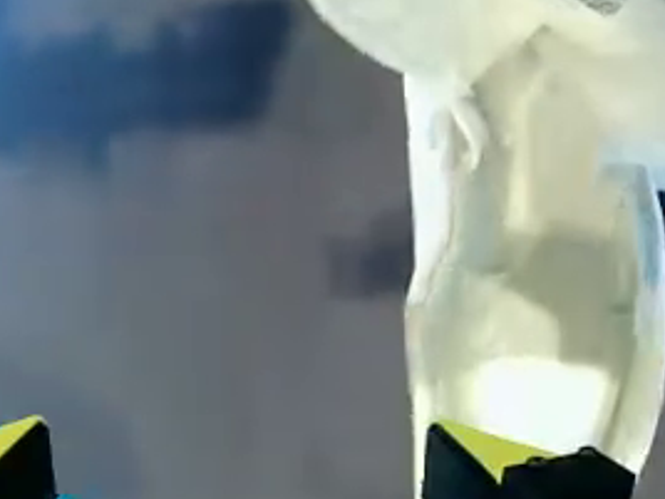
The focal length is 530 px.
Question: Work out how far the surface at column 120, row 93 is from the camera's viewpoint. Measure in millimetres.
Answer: 294

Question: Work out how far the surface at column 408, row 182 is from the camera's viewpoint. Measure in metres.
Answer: 0.228

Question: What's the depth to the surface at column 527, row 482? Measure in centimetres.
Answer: 7.7

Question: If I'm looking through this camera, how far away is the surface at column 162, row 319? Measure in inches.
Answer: 12.3

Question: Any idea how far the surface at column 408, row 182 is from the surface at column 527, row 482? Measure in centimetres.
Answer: 16.5

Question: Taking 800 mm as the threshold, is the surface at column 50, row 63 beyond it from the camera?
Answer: No

